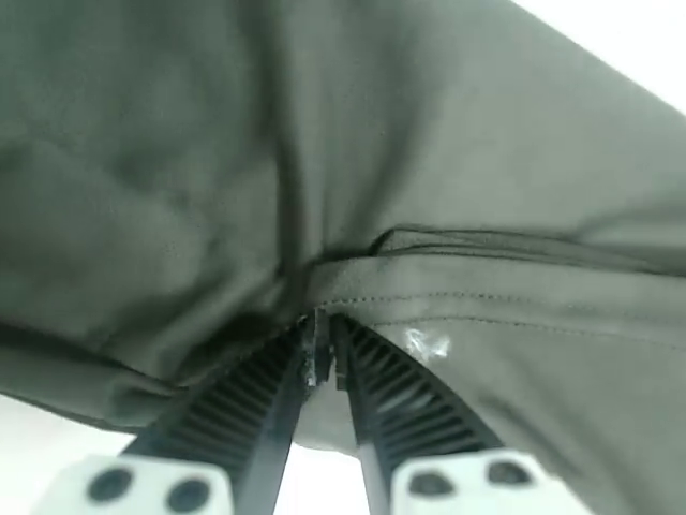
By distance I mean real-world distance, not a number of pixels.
[INFO] dist the point at <172, 210> to the point at <504, 309>: 0.096 metres.
[INFO] dist the dark shirt seen at <450, 182> to the point at <27, 229>: 0.113 metres.
[INFO] dist the point at <134, 407> to the point at <4, 460>: 0.054 metres.
[INFO] dist the point at <56, 235> to the point at <464, 223>: 0.110 metres.
[INFO] lens-to-dark shirt seen at <450, 182> distance: 0.129 metres.
[INFO] the point at <56, 235> observed depth: 0.130 metres.
[INFO] greater camera distance (the point at <27, 229>, the point at <4, 460>): The point at <4, 460>.
